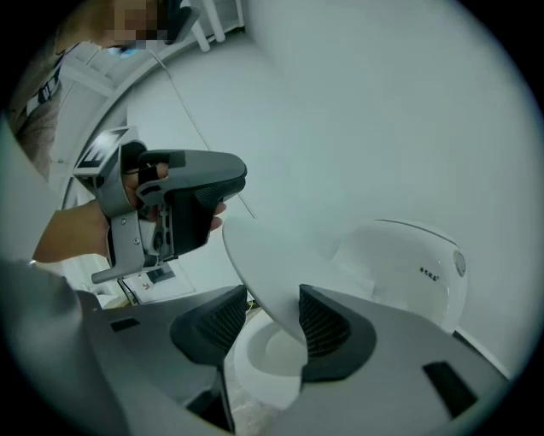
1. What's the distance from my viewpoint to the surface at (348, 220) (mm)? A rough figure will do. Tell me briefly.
The scene depth at the surface at (348, 220) is 929 mm.
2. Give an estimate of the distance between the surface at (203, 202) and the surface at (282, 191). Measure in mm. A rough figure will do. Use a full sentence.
Going straight from the surface at (203, 202) to the surface at (282, 191) covers 803 mm.
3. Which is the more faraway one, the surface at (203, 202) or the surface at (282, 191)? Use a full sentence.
From the camera's viewpoint, the farther of the surface at (203, 202) and the surface at (282, 191) is the surface at (282, 191).
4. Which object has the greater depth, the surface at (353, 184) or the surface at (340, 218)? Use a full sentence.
Of the two, the surface at (353, 184) and the surface at (340, 218), the farther is the surface at (340, 218).
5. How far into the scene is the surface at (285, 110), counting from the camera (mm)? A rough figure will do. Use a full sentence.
The estimated depth of the surface at (285, 110) from the camera is 820 mm.
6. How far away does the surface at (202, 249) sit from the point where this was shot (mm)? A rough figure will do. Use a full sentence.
From the viewpoint of this photo, the surface at (202, 249) is 953 mm away.
